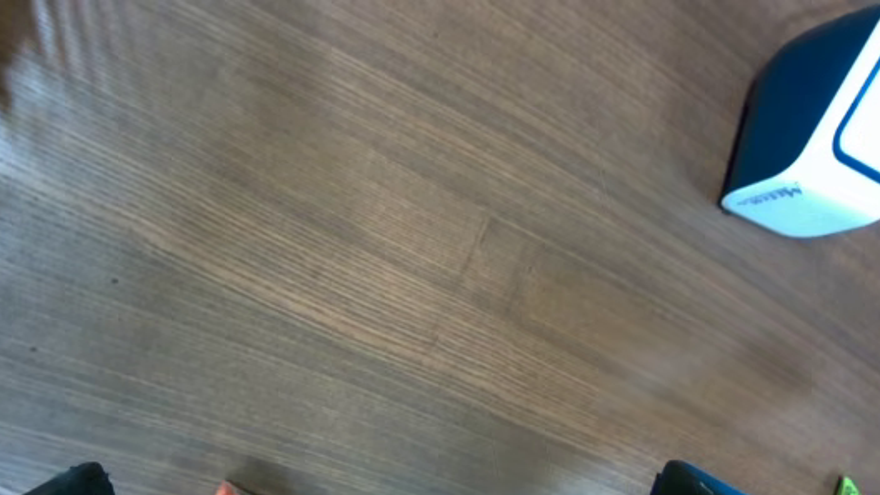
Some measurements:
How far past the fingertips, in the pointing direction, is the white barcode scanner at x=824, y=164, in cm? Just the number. 24.2
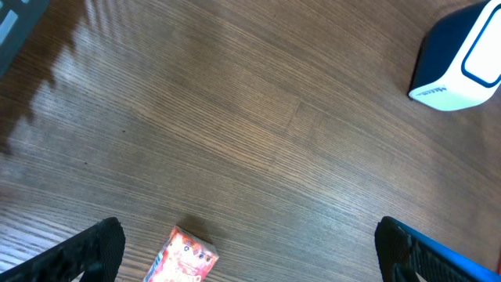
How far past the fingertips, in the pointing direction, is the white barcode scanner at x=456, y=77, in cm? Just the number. 24.2
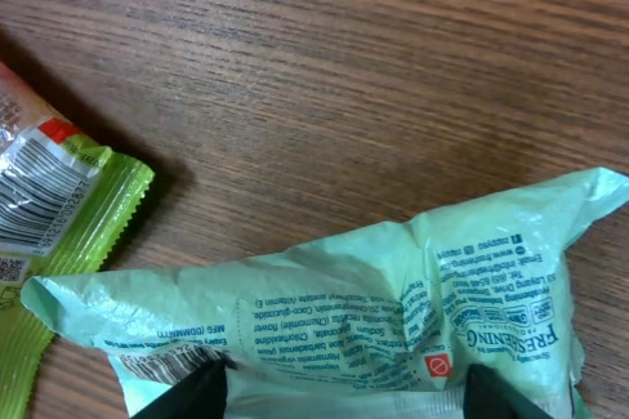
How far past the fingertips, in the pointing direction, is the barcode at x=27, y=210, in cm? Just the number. 3.3
